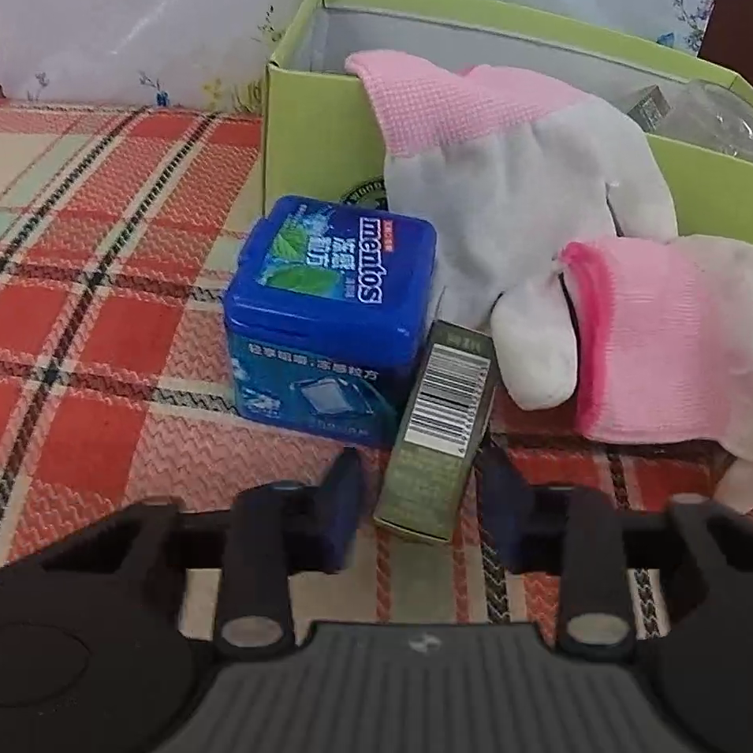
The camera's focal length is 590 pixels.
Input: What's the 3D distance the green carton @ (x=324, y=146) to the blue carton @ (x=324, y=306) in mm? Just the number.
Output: 74
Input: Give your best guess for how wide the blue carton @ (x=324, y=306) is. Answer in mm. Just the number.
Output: 53
